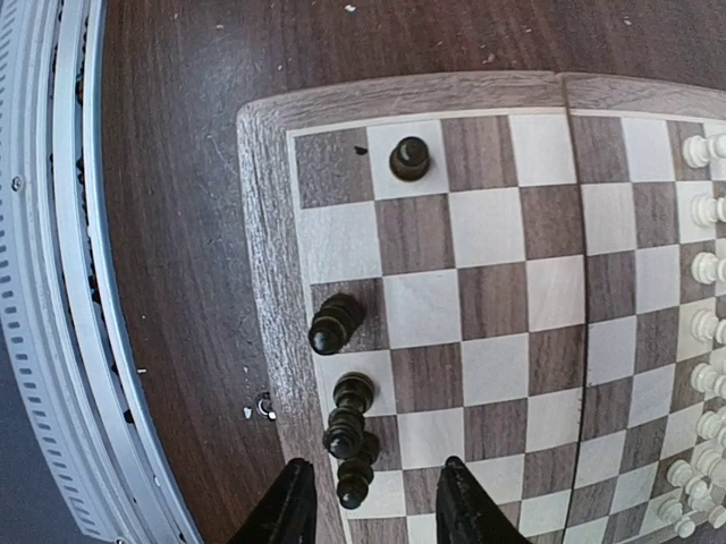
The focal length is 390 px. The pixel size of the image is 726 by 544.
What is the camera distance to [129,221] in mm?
183

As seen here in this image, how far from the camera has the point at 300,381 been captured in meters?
0.161

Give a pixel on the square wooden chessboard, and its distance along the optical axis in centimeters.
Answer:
(267, 283), 15.8 centimeters

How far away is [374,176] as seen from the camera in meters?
0.150

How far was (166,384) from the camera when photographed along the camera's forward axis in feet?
0.629

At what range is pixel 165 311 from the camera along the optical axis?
7.36 inches

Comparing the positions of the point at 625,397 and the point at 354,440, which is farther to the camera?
the point at 625,397

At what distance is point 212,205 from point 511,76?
0.497 ft

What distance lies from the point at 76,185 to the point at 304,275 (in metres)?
0.163

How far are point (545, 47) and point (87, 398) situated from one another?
1.122ft

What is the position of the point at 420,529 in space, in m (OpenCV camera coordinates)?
(0.026, 0.134, 0.166)

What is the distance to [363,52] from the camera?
0.169 metres

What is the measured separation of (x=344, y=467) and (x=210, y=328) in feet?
0.327

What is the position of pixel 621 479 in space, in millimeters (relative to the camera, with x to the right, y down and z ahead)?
(139, 116, 158)

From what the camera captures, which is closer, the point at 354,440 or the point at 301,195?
the point at 354,440

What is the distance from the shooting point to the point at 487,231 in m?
0.150

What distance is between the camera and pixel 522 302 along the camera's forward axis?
0.498ft

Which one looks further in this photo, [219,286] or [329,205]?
[219,286]
